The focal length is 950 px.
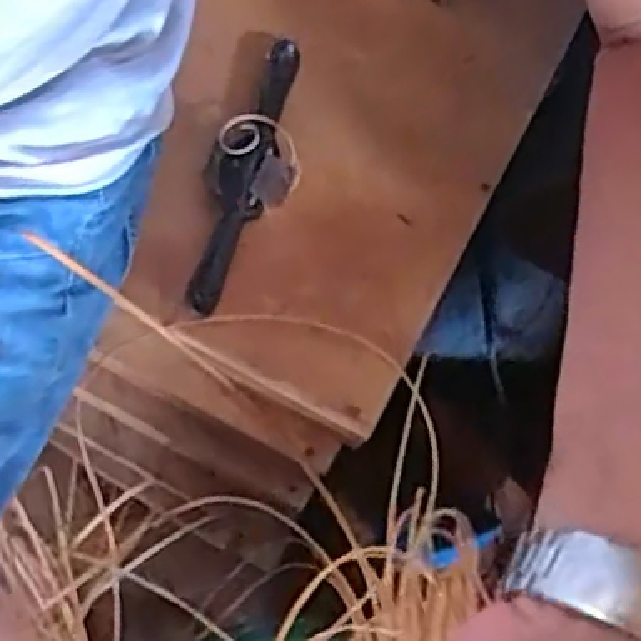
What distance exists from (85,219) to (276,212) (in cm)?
15.0

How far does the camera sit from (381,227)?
2.119 feet

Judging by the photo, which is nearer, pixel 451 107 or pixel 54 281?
pixel 54 281

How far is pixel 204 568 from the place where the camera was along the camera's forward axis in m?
0.84

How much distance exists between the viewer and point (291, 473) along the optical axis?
719 mm

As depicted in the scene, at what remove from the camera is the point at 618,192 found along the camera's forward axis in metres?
0.34

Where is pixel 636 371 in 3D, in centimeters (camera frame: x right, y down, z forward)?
(9.7, 1.6, 29.6)

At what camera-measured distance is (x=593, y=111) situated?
1.204 ft

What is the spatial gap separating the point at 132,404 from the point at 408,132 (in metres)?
0.29

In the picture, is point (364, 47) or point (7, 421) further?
point (364, 47)

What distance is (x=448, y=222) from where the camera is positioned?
0.65m

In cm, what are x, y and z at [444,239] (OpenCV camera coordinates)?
(8.4, -5.5, 64.7)

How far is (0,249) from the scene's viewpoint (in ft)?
1.61

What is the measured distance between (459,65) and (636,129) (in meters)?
0.35

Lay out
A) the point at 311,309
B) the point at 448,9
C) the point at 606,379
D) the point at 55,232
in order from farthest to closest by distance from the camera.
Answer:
the point at 448,9 > the point at 311,309 > the point at 55,232 > the point at 606,379

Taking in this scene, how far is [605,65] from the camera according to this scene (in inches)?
14.44

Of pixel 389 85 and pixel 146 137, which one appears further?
pixel 389 85

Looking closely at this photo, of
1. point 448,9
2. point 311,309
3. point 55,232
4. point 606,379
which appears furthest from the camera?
point 448,9

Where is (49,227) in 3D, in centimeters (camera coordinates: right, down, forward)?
(-14.5, -5.0, 50.0)

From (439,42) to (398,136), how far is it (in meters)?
0.07

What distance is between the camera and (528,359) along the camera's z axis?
1.00 m

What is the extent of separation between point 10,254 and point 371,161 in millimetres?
268

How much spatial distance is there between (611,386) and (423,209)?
1.194 feet
